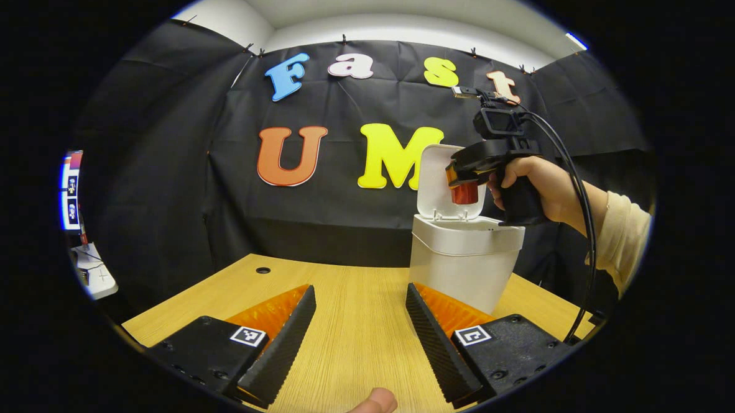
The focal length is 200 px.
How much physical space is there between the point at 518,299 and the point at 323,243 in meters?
0.741

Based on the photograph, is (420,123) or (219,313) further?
(420,123)

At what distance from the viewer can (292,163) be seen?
0.759 meters

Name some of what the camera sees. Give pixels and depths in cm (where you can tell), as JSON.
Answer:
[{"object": "red pop can", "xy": [465, 192]}, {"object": "white desktop bin", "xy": [463, 266], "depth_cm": 27.4}, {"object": "wooden table", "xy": [354, 300], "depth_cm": 47.6}, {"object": "black cable", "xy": [589, 215]}]

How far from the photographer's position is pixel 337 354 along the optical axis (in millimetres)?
261

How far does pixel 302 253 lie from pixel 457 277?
0.632 meters

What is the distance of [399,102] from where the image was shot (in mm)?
773

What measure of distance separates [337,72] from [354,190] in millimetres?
683

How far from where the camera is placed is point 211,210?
2.263 ft

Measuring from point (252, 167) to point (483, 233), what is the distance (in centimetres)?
85.1

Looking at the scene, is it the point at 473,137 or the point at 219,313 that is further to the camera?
the point at 473,137

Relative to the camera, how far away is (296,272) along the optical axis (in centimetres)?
61.1

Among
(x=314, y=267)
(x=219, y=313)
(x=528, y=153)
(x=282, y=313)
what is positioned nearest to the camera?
(x=282, y=313)

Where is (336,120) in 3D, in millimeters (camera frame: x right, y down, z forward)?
(-132, -414, 766)

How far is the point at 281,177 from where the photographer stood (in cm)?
75.1

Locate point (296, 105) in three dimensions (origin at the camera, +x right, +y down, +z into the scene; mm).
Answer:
(-320, -522, 760)

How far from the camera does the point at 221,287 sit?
0.404 metres

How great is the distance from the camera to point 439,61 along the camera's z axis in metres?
0.762
